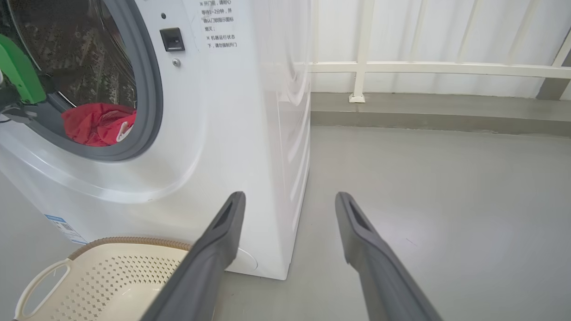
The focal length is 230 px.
At what distance from the camera does the surface at (298,287) appear?
Answer: 477 mm
Estimate how far from the lens the surface at (52,13) is.
Answer: 461 mm
What distance separates the surface at (139,39) from the camera?
Answer: 250 mm
How far is the surface at (497,157) away from the surface at (139,39)?
Answer: 1118 mm
From the camera's point of view, which is nearer: the surface at (50,54) or the surface at (497,157)?
Answer: The surface at (50,54)
